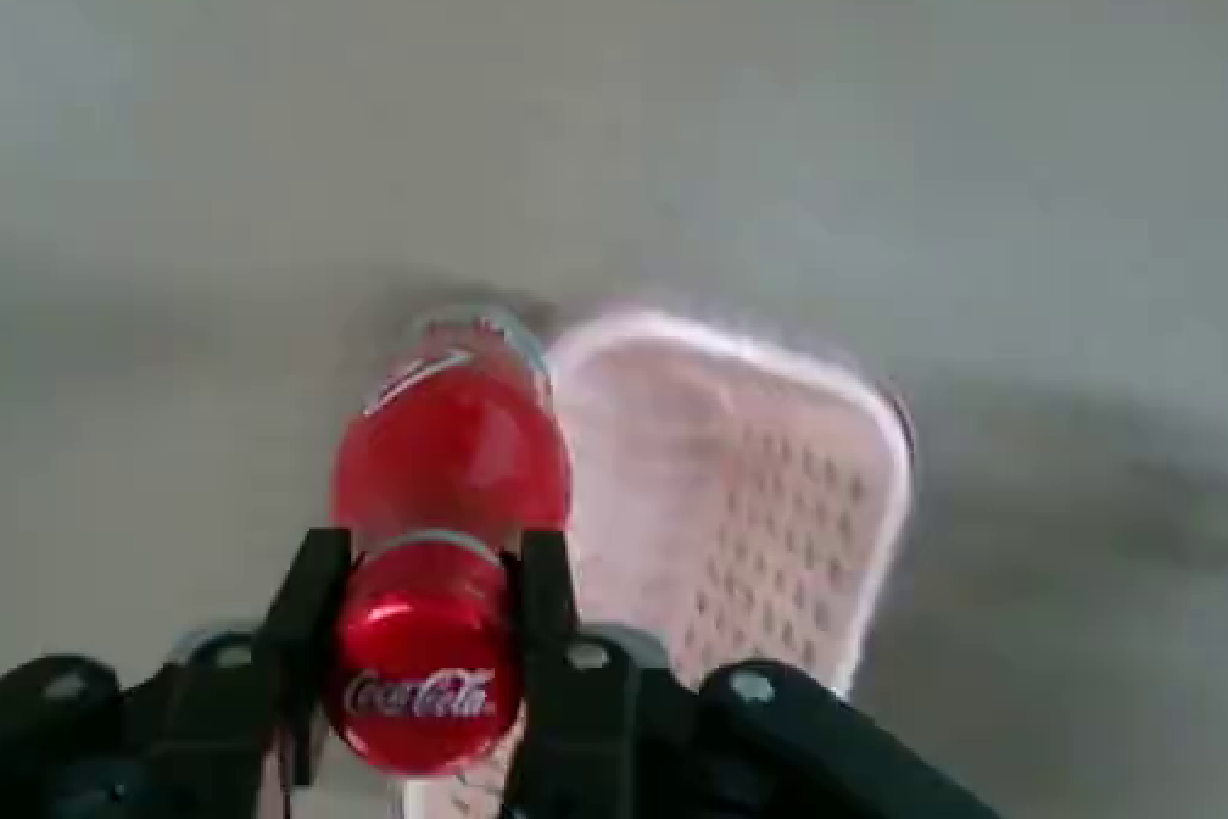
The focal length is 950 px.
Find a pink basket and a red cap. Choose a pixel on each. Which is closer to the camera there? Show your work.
Pink basket: pixel (741, 471), depth: about 60.0 cm
Red cap: pixel (427, 686), depth: about 11.8 cm
Depths: 11.8 < 60.0
Closer to the camera: red cap
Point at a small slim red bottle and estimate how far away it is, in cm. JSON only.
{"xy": [449, 466], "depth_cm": 16.6}
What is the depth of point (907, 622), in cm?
62.4
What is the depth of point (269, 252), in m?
0.563
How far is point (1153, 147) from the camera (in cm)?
62.4
